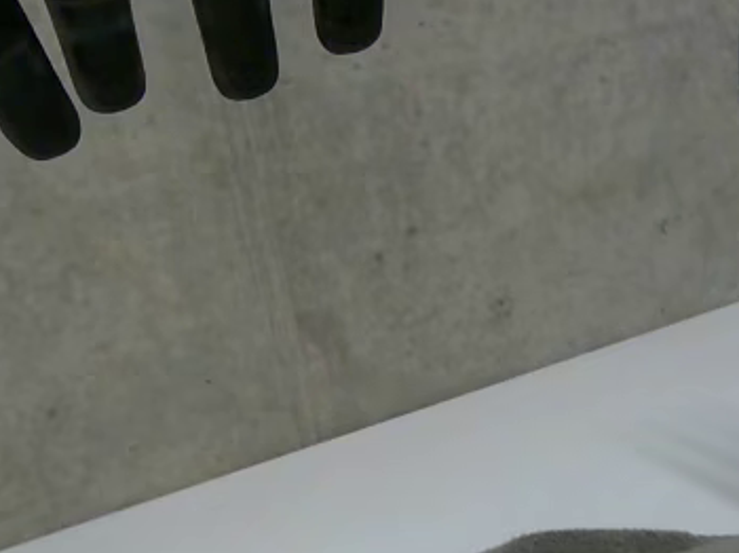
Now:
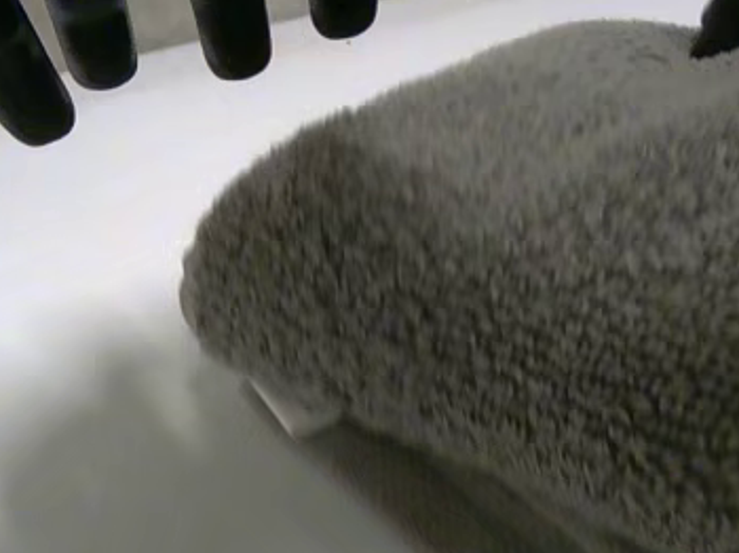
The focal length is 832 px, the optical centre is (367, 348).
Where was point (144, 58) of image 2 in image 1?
[442, 410]
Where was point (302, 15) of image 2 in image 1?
[571, 356]
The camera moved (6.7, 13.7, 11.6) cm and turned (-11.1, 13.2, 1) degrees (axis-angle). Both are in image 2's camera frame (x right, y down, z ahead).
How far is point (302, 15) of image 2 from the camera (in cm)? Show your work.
Match in image 1: (571, 356)
Lens distortion: small
Corrected for the turn = (571, 356) rotated by (11.1, -13.2, -1) degrees = (375, 193)
Parallax in y = 193 − 15 = 178 px
Pixels from centre = 193 − 348 = -155 px
Depth = (focal length × move down − pixels from centre × move ahead) / parallax = (832 × 13.7 − (-155) × 11.6) / 178 = (11398.4 − (-1798)) / 178 = 13196.4 / 178 = 74.1 cm
